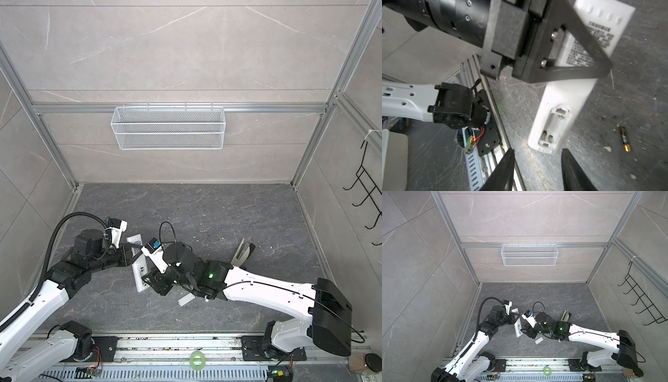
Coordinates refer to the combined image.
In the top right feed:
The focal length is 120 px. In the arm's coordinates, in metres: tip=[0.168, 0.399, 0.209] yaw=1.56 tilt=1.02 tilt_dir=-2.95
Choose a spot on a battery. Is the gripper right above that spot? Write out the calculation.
Battery: pixel (625, 138)
Where the gripper would land: (555, 155)
Error right in the picture ≈ 0.122 m
Error up in the picture ≈ 0.027 m
Picture right, in the arm's axes = (cos(yaw), sin(yaw)) = (cos(1.56), sin(1.56)) = (0.011, 1.000)
Picture up, in the arm's axes = (-sin(yaw), cos(yaw)) = (-1.000, 0.011)
Move = error right × picture right + error up × picture up = 0.122 × (0.011, 1.000) + 0.027 × (-1.000, 0.011) = (-0.026, 0.122) m
Goal = tip + move = (0.168, 0.399) + (-0.026, 0.122) = (0.142, 0.521) m
Distance to move = √((-0.026)² + 0.122²) = 0.125 m
Lined up (within 0.02 m)? 0.125 ≥ 0.02, so no
